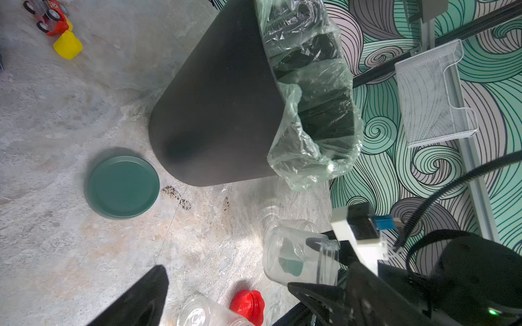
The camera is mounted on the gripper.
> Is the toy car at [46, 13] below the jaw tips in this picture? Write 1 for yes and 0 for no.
0
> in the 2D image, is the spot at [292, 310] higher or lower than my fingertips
lower
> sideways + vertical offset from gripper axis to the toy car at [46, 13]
245 mm left, then 141 mm up
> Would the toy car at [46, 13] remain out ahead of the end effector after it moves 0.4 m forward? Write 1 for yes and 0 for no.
0
